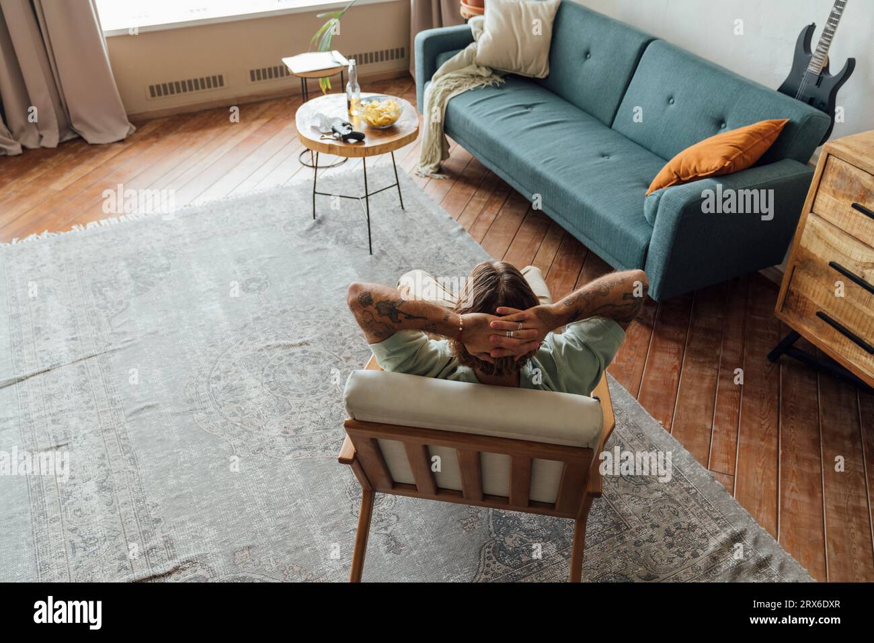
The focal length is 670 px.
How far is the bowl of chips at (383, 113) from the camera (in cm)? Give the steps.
Edge pixels: (359, 111), (402, 111)
Actual size ~ 19.7 cm
Size in pixels = 402 - 359 = 43 px
Depth = focal length * actual size / size in pixels = 670 * 19.7 / 43 = 307.0 cm
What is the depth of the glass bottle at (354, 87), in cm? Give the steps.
Edge pixels: (353, 58), (353, 116)
Actual size ~ 27.4 cm
Size in pixels = 116 - 58 = 58 px
Depth = focal length * actual size / size in pixels = 670 * 27.4 / 58 = 316.5 cm
